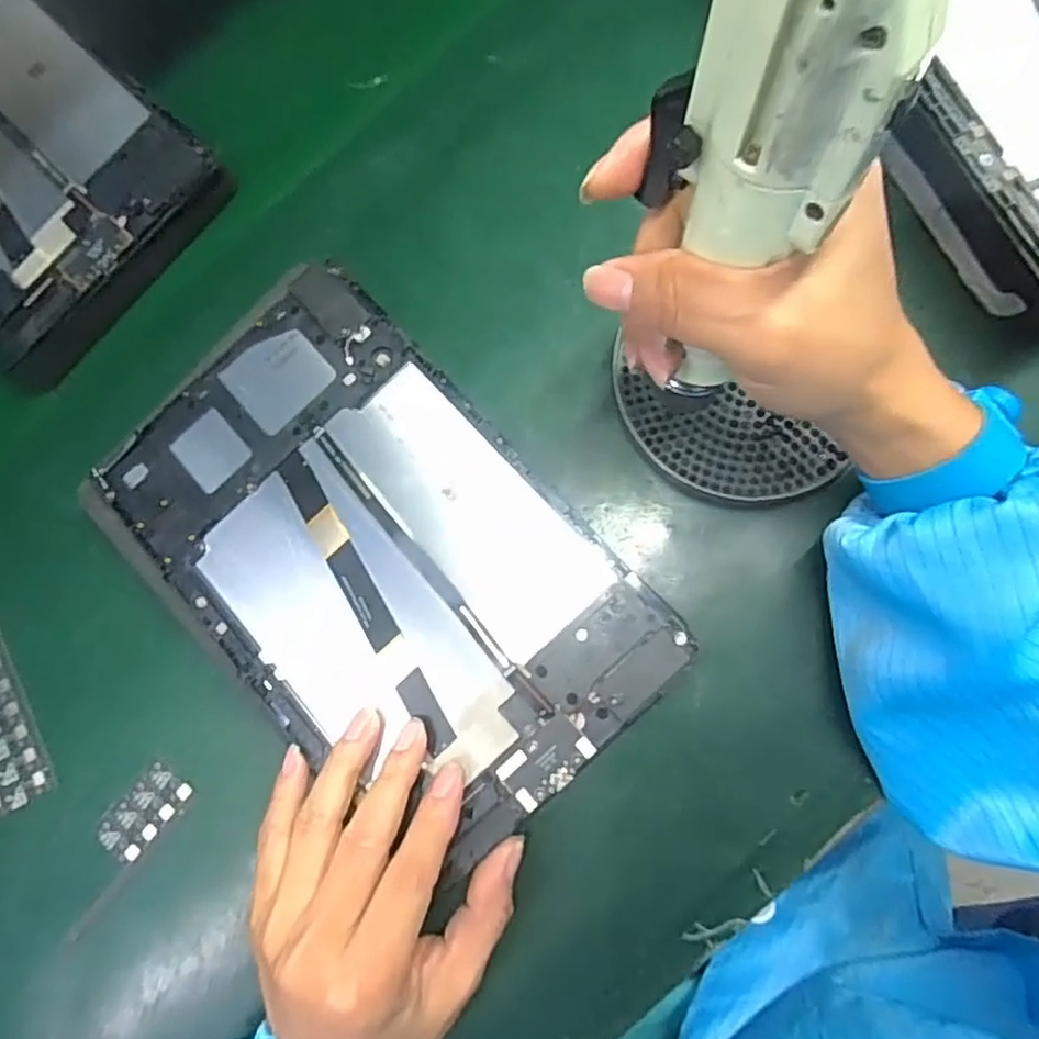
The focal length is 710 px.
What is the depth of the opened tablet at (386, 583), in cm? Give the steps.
Opposite edges: (192, 372), (580, 773)
Actual size: about 23.8 cm
Size in pixels = sqrt((580 - 192)^2 + (773 - 372)^2) = 558 px
Depth = focal length * actual size / size in pixels = 710 * 23.8 / 558 = 30.3 cm
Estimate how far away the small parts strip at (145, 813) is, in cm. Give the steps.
Opposite edges: (177, 775), (106, 852)
Actual size: about 4.8 cm
Size in pixels = sqrt((177 - 106)^2 + (852 - 775)^2) = 105 px
Depth = focal length * actual size / size in pixels = 710 * 4.8 / 105 = 32.5 cm
